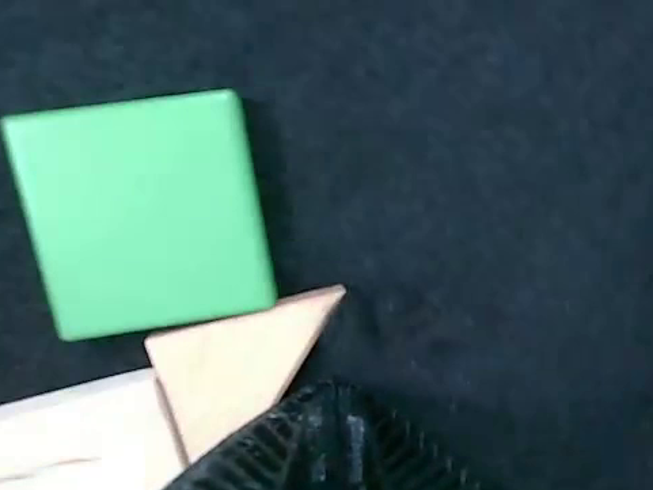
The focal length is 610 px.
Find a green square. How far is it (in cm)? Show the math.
Location: (137, 190)
Edges: (31, 232), (256, 190)
Size in pixels = √((256 - 31)² + (232 - 190)²) = 229 px
Physical size ≈ 4.2 cm
Depth = focal length · physical size / size in pixels = 610 · 4.2 / 229 = 11.2 cm
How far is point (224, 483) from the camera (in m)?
0.100
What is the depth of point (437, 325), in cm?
13.5
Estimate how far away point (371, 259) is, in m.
0.130
